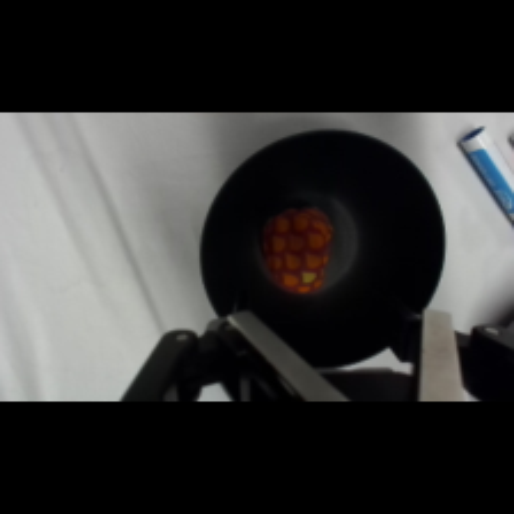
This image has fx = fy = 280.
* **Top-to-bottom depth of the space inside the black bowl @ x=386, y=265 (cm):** 6
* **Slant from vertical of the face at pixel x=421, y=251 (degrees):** 22
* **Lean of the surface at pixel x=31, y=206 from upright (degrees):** 90
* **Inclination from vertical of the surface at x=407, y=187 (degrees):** 23
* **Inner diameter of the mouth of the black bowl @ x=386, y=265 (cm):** 16
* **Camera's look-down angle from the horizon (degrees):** 78
